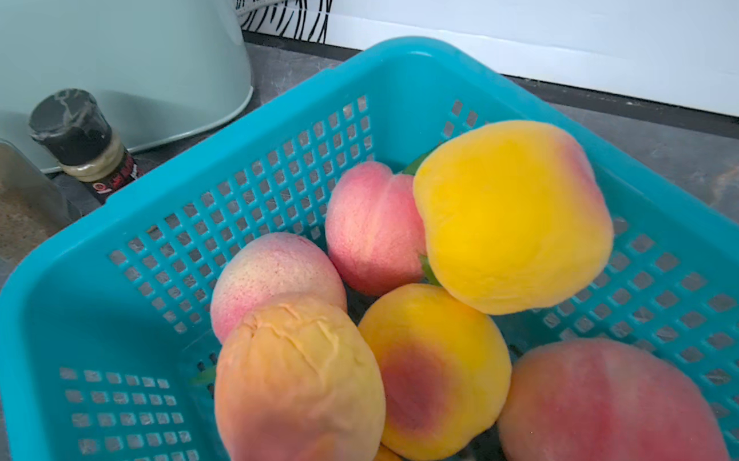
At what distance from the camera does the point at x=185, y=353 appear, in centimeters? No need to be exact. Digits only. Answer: 23
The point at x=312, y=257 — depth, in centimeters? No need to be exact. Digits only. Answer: 20
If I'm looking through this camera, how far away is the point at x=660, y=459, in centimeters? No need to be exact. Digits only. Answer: 16
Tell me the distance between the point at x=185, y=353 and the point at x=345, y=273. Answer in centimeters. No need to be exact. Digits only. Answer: 12
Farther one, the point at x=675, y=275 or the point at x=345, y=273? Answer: point at x=345, y=273
